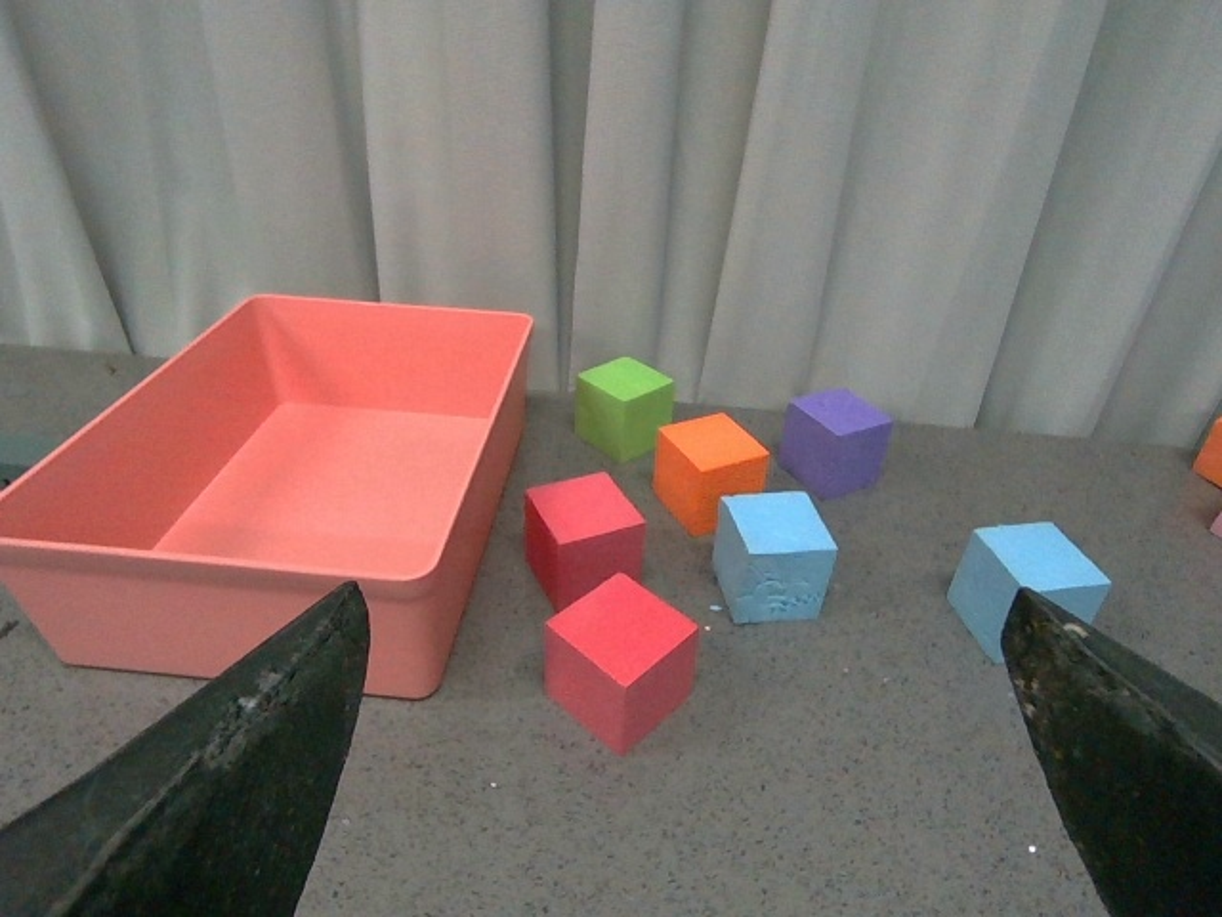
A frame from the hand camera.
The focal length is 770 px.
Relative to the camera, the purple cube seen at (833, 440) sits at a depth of 58 centimeters.
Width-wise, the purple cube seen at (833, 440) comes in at 8 centimeters.
